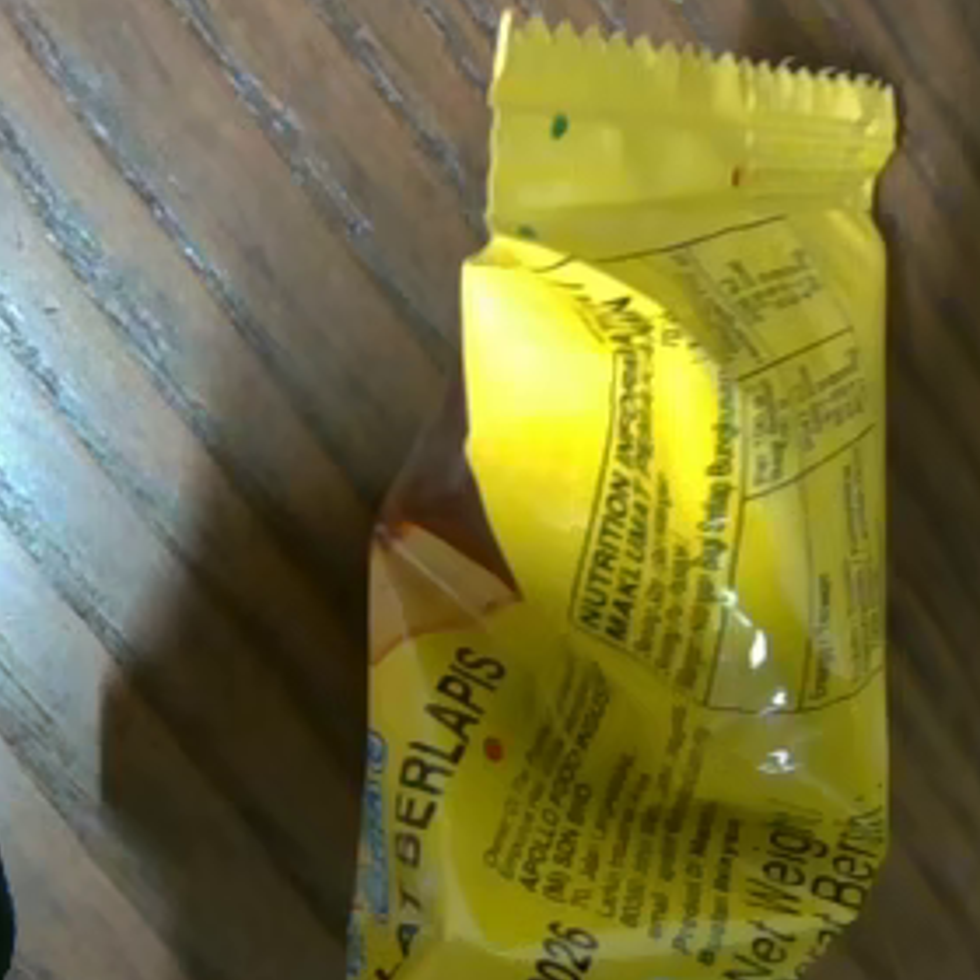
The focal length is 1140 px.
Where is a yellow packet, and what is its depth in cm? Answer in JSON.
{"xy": [628, 586], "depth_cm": 8.5}
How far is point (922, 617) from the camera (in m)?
0.117
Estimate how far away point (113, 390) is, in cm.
10.3
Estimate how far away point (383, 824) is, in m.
0.092
